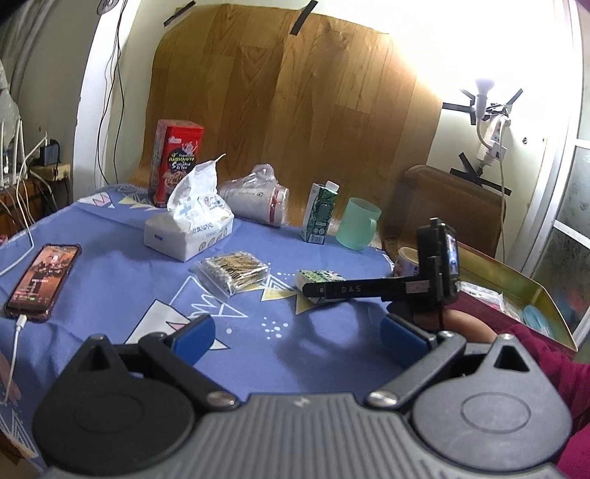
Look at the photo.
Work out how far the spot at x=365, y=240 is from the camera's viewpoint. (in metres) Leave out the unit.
0.585
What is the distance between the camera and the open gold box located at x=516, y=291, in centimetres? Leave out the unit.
53.2
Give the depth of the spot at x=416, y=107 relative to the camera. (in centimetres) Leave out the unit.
55.8
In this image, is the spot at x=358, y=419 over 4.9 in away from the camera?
No.
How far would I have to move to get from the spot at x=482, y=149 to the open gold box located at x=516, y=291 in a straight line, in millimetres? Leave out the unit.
371
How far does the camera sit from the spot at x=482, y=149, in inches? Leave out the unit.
21.9
